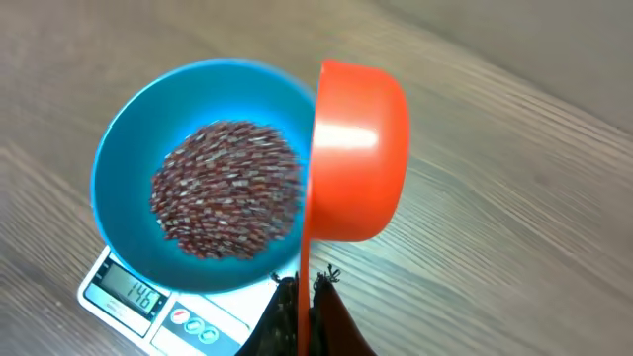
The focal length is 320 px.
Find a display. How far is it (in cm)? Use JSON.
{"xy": [120, 282], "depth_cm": 27.4}
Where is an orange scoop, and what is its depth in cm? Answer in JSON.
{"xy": [359, 153], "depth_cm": 10.3}
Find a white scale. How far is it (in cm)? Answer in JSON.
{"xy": [179, 324], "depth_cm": 26.5}
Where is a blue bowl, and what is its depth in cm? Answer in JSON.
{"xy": [219, 89], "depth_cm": 26.1}
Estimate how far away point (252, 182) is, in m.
0.26
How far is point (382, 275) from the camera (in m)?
0.30
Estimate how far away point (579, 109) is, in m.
0.35
